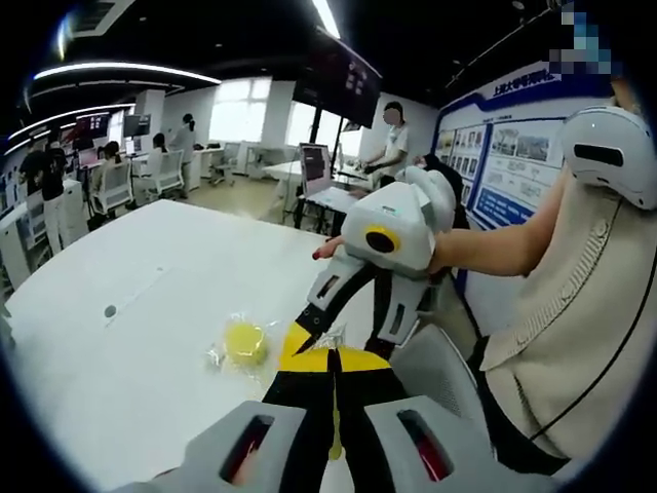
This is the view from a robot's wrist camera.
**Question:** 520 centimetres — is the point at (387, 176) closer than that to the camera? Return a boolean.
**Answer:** true

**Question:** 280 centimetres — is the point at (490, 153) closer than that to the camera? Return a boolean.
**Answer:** true

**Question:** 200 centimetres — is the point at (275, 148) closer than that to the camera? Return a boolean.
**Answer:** false

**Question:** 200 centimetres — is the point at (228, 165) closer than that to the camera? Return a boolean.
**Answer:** false

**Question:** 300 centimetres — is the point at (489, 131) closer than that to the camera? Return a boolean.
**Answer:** true

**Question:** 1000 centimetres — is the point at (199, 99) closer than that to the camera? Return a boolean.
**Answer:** true

